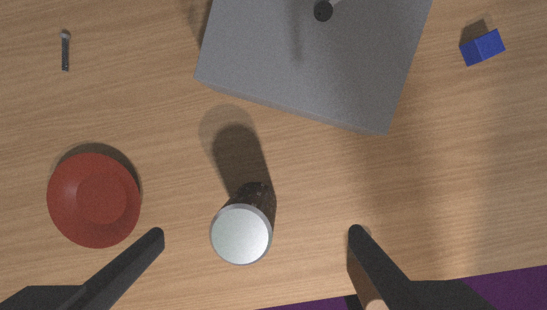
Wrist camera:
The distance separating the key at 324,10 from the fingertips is 24.2 cm.
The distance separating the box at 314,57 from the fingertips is 20.9 cm.
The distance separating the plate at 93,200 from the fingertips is 37.0 cm.
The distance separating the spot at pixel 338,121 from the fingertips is 18.3 cm.
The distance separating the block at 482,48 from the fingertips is 36.9 cm.
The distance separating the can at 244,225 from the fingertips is 12.6 cm.
